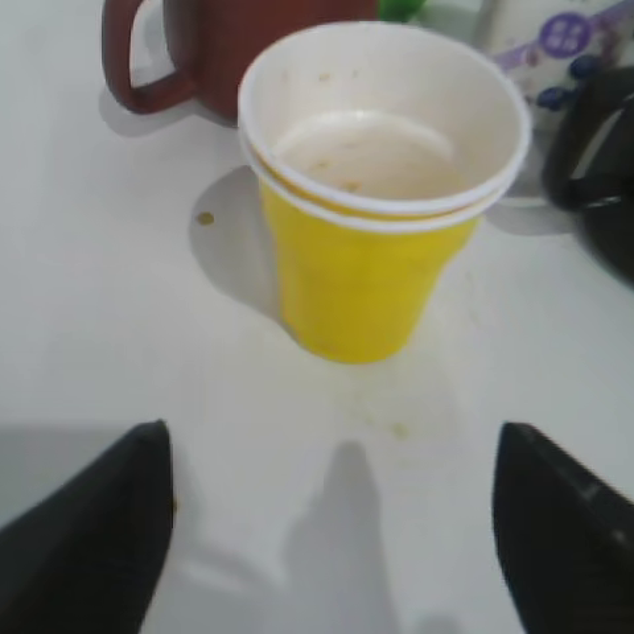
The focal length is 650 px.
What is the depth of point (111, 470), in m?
0.097
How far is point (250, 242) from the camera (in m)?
0.237
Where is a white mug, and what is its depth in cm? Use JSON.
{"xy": [550, 45], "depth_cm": 25.2}
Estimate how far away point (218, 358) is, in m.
0.207
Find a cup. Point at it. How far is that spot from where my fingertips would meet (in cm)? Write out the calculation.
Where the fingertips would meet: pixel (331, 487), depth: about 12.0 cm
Cup: pixel (377, 75), depth: about 18.6 cm
Forward = object depth - fingertip depth = 18.6 - 12.0 = 6.6 cm
Right of the fingertips: about 1.4 cm
Down from the fingertips: about -9.8 cm
Total distance = sqrt(forward^2 + right^2 + down^2) = sqrt(6.6^2 + 1.4^2 + (-9.8)^2) = 11.9 cm
